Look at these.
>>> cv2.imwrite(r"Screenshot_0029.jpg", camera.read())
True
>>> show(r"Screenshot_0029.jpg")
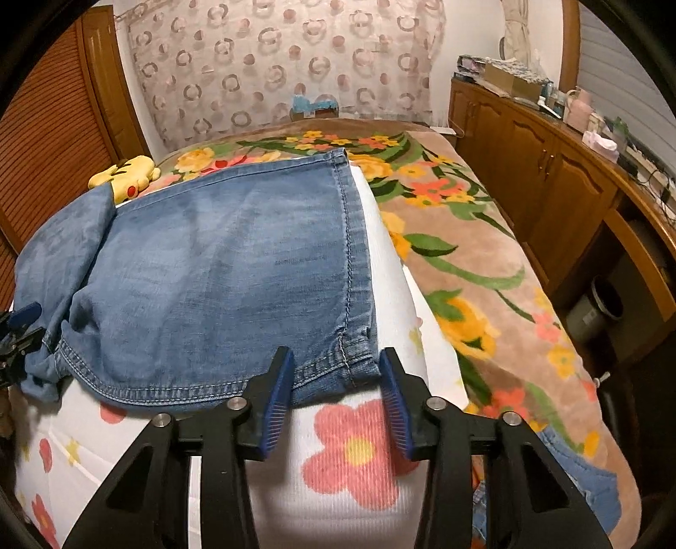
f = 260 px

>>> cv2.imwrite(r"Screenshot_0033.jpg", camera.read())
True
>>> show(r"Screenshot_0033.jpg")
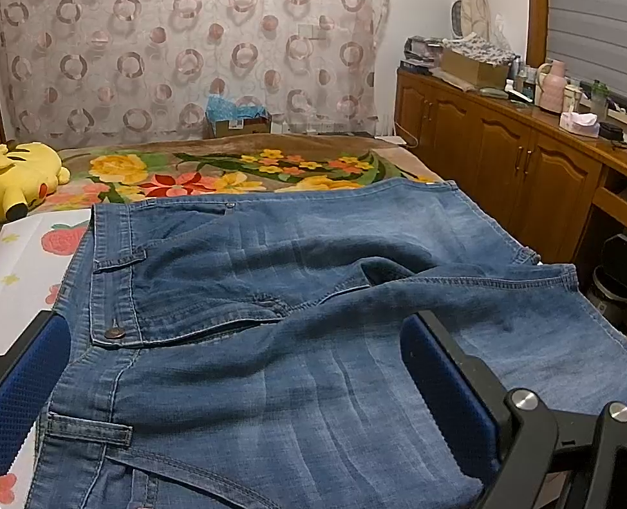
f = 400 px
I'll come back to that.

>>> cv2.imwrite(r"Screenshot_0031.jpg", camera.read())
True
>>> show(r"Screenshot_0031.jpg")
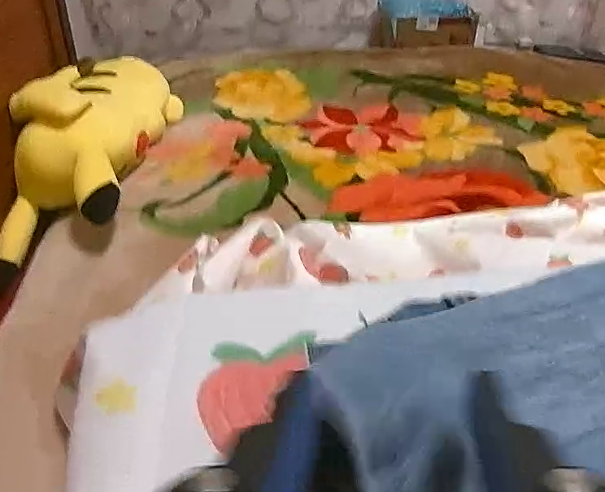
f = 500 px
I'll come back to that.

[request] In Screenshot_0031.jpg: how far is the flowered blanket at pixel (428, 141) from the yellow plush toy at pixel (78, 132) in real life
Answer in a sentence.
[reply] As the crow flies, the yellow plush toy at pixel (78, 132) to the flowered blanket at pixel (428, 141) is 0.587 metres.
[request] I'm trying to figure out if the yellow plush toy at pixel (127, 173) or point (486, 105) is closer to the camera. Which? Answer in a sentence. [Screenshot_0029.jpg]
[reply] Comparing the yellow plush toy at pixel (127, 173) and point (486, 105), the smaller distance from the camera belongs to the yellow plush toy at pixel (127, 173).
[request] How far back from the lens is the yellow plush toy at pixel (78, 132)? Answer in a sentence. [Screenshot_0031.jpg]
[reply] The distance between the lens and the yellow plush toy at pixel (78, 132) is 0.675 metres.
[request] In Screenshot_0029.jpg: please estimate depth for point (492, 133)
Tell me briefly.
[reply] Point (492, 133) is at a depth of 1.077 metres.
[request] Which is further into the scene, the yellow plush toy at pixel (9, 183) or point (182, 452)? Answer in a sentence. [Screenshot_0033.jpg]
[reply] From the camera's viewpoint, the farther of the yellow plush toy at pixel (9, 183) and point (182, 452) is the yellow plush toy at pixel (9, 183).
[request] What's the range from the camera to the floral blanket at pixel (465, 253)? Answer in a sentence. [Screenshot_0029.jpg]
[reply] The floral blanket at pixel (465, 253) sits 0.441 metres from the camera.
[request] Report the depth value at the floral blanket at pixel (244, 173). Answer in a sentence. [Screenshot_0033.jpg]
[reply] The floral blanket at pixel (244, 173) appears at a camera distance of 1.215 metres.
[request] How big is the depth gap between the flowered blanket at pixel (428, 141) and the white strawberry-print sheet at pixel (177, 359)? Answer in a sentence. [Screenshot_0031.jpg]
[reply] Seen from the camera, the flowered blanket at pixel (428, 141) lies further off than the white strawberry-print sheet at pixel (177, 359) by about 0.616 metres.
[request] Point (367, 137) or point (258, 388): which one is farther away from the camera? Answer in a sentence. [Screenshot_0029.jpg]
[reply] Of point (367, 137) and point (258, 388), the more remote from the camera is point (367, 137).
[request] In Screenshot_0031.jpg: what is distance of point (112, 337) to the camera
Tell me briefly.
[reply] Point (112, 337) is at a depth of 0.266 metres.
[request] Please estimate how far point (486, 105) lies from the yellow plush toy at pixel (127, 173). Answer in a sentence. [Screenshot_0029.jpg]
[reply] The actual distance between point (486, 105) and the yellow plush toy at pixel (127, 173) is close to 1.794 metres.
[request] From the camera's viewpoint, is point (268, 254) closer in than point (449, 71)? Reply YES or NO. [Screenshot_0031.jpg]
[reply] YES
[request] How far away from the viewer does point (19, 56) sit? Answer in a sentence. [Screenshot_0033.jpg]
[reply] Judging by eye, point (19, 56) is 1.472 metres from the camera.
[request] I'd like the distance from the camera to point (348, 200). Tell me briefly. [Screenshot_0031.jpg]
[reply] The camera sees point (348, 200) at a depth of 0.742 metres.
